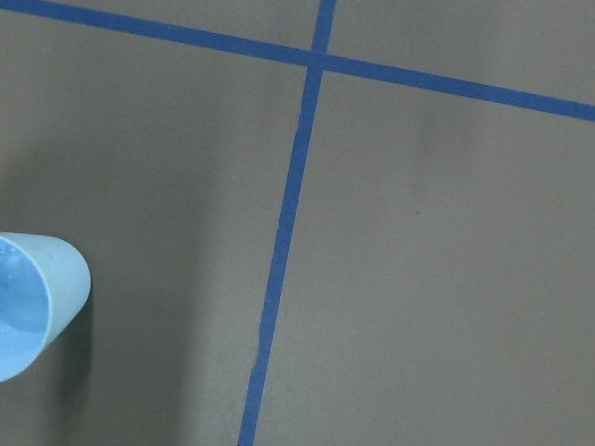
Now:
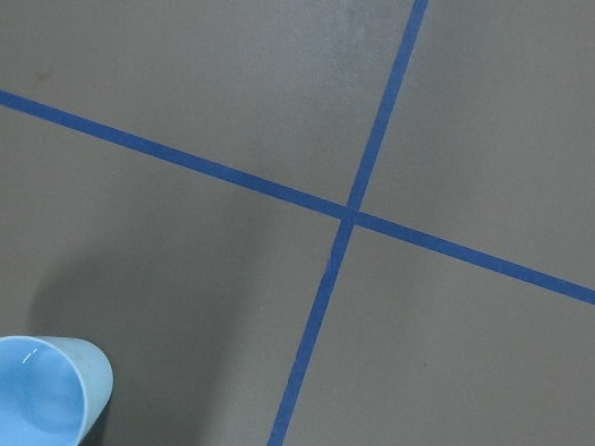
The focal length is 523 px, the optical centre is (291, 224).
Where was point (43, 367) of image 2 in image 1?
[11, 267]
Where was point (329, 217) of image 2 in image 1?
[294, 66]
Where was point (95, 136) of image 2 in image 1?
[16, 10]
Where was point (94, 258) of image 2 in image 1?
[43, 148]
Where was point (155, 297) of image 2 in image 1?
[117, 181]
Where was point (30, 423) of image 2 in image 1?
[10, 327]
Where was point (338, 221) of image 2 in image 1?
[304, 69]
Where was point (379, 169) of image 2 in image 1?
[342, 1]
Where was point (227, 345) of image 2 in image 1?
[203, 221]
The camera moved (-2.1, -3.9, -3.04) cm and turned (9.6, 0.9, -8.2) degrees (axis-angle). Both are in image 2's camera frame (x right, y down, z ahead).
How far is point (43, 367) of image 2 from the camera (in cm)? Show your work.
Same point in image 1: (11, 267)
Lens distortion: small
With the camera's turn undone = (11, 267) rotated by (-9.6, -0.9, 8.2) degrees = (-16, 315)
Disparity in x = -16 - 43 = -59 px
Pixels from centre = -16 - 291 = -307 px
Depth = (focal length × move right - pixels from centre × move ahead) / disparity = (523 × (-2.1) - (-307) × (-3.04)) / (-59) = (-1098.3 - 933.28) / (-59) = -2031.58 / (-59) = 34.4 cm
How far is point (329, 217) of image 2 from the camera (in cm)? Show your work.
Same point in image 1: (294, 66)
Lens distortion: small
With the camera's turn undone = (294, 66) rotated by (-9.6, -0.9, 8.2) degrees = (301, 159)
Disparity in y = 159 - 217 = -58 px
Pixels from centre = 159 - 224 = -65 px
Depth = (focal length × move down - pixels from centre × move ahead) / disparity = (523 × (-3.9) - (-65) × (-3.04)) / (-58) = (-2039.7 - 197.6) / (-58) = -2237.3 / (-58) = 38.6 cm
